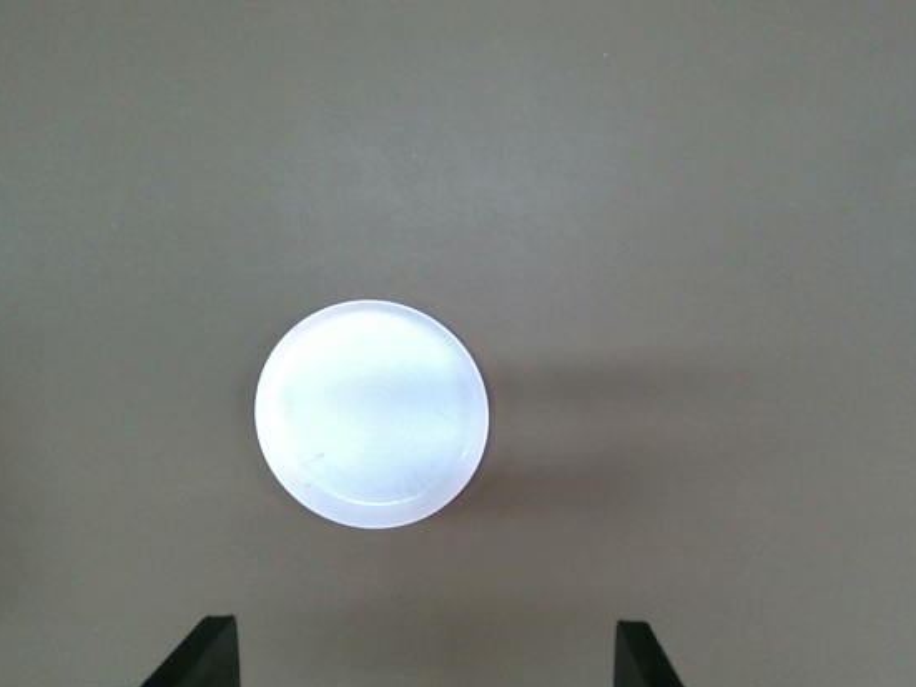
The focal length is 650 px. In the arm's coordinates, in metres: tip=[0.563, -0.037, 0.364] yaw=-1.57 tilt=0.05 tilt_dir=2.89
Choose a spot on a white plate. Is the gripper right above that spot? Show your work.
White plate: at (373, 403)
Where the gripper would land: (462, 403)
Gap right in the image ≈ -0.073 m
Gap up in the image ≈ 0.000 m
Image right, in the arm's axes = (cos(yaw), sin(yaw)) = (cos(-1.57), sin(-1.57)) = (0.001, -1.000)
Image up, in the arm's axes = (-sin(yaw), cos(yaw)) = (1.000, 0.001)
Move = gap right × image right + gap up × image up = -0.073 × (0.001, -1.000) + 0.000 × (1.000, 0.001) = (0.000, 0.073) m
Goal = tip + move = (0.563, -0.037) + (0.000, 0.073) = (0.563, 0.036) m
Length of the move = √(0.000² + 0.073²) = 0.073 m
Lined up (within 0.02 m)? 0.073 ≥ 0.02, so no
